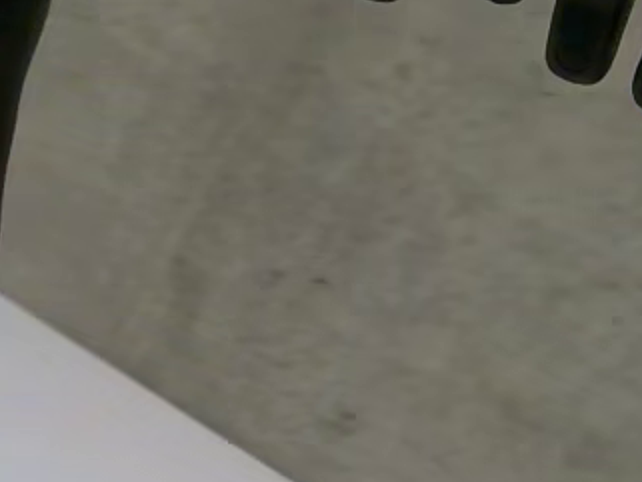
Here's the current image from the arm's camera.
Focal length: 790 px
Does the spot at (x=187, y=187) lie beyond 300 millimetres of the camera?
Yes
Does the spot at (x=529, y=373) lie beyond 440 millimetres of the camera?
Yes
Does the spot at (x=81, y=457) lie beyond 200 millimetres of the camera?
Yes
